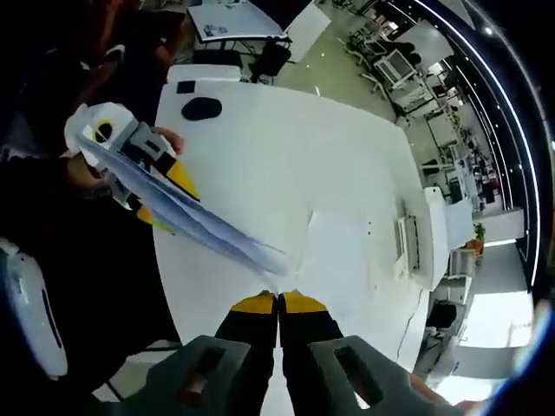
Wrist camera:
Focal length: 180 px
**Question:** how far away is pixel column 134, row 153 from pixel column 303, row 129
I need it in millimeters. Roughly is fine. Return JSON.
**Answer:** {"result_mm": 453}

**Question:** Which is more close to camera, pixel column 262, row 275 or pixel column 251, row 69? Return JSON.
**Answer:** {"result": "pixel column 262, row 275"}

**Question:** how far away is pixel column 392, row 115 from the camera in this shot
I need it in millimeters. Roughly is fine. Return JSON.
**Answer:** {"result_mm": 2377}

**Question:** How far does the camera sit from pixel column 229, row 249? I need it in millimeters. Roughly is fine. Return JSON.
**Answer:** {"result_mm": 367}

**Question:** Depth to pixel column 303, row 129, please. I need it in millimeters. Roughly is fine. Return JSON.
**Answer:** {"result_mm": 501}

**Question:** quick q: pixel column 178, row 109 under 190 mm from the cam? Return JSON.
**Answer:** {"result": false}

